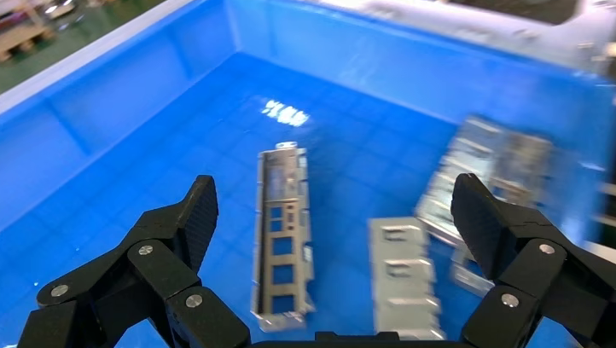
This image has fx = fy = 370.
farther object (the spot at pixel (128,146) | the spot at pixel (249,44)) = spot at pixel (249,44)
the spot at pixel (50,95) camera range (mm) = 298
the spot at pixel (332,321) or the spot at pixel (104,89) farther away = spot at pixel (104,89)
the spot at pixel (153,72) z distance from camera (mm) = 367
the spot at pixel (245,107) camera range (mm) = 382
d(the spot at pixel (249,44), the spot at pixel (245,107)) (mm) = 98
point-to-point distance the spot at pixel (104,89)–the spot at pixel (332,321) (mm) = 278
